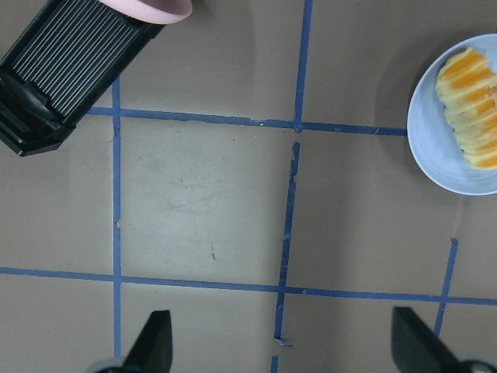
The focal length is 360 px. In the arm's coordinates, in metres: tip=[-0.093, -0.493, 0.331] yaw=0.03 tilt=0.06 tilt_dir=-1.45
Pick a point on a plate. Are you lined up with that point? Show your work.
Plate: at (436, 149)
Spot straight below the gripper: (259, 186)
Gap right in the picture ≈ 0.235 m
Gap up in the picture ≈ 0.046 m
Picture right, in the arm's axes = (cos(yaw), sin(yaw)) = (cos(0.03), sin(0.03)) = (1.000, 0.030)
Picture up, in the arm's axes = (-sin(yaw), cos(yaw)) = (-0.030, 1.000)
Move = gap right × picture right + gap up × picture up = 0.235 × (1.000, 0.030) + 0.046 × (-0.030, 1.000) = (0.234, 0.053) m
Target = tip + move = (-0.093, -0.493) + (0.234, 0.053) = (0.141, -0.440) m
Distance to move = √(0.234² + 0.053²) = 0.240 m
Lined up (within 0.02 m)? 0.240 ≥ 0.02, so no
